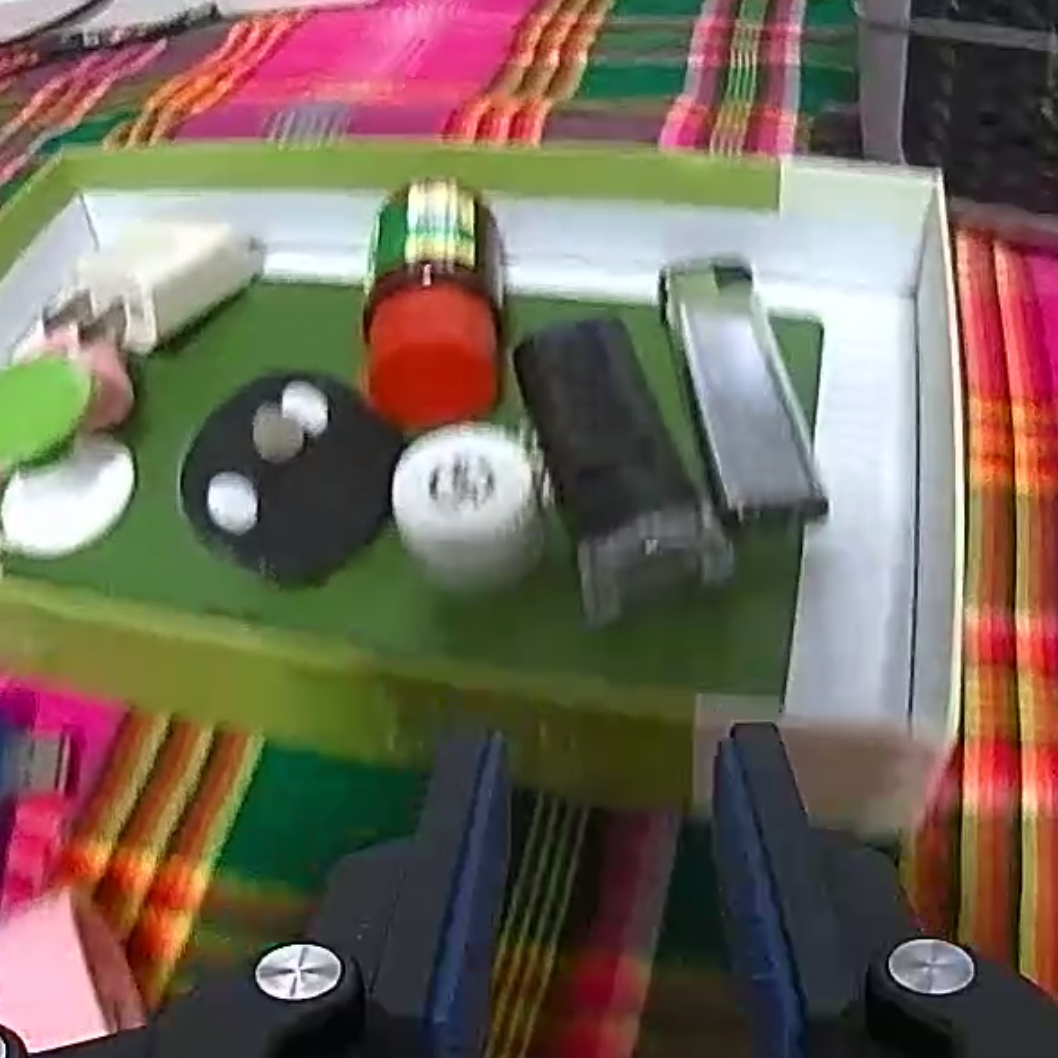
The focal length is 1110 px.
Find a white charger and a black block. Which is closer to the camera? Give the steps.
White charger: at (166, 261), depth ≈ 25.0 cm
Black block: at (614, 423), depth ≈ 20.9 cm
Compare the depths: 20.9 < 25.0
Closer to the camera: black block
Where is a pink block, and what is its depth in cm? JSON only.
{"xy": [53, 965], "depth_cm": 13.9}
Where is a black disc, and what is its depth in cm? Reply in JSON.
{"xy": [288, 477], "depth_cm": 21.0}
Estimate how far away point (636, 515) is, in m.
0.193
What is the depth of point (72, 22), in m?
0.439
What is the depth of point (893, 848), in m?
0.168
